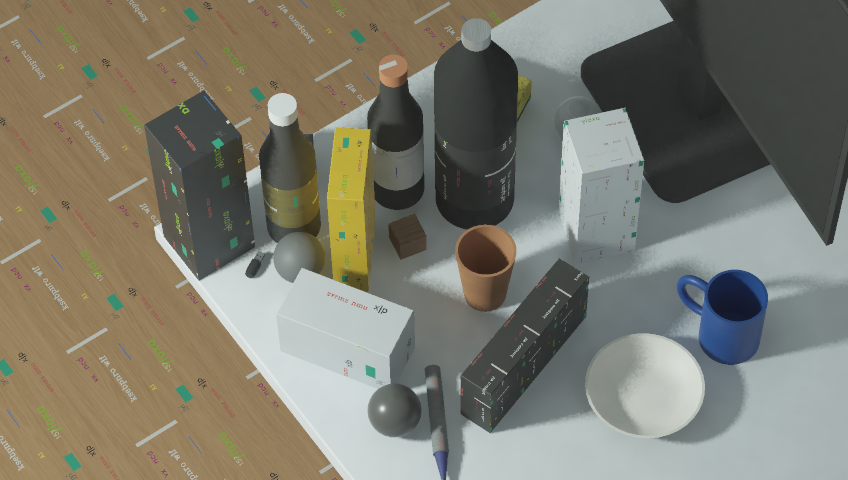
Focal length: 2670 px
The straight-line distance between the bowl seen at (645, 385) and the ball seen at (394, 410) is 0.9 ft.
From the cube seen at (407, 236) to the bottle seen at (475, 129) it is 0.6 ft.
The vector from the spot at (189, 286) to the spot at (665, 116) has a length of 3.2 ft.
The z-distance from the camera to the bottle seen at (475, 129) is 9.1 ft.
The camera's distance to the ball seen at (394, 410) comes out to 9.1 ft.
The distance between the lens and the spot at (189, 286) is 12.3 ft.
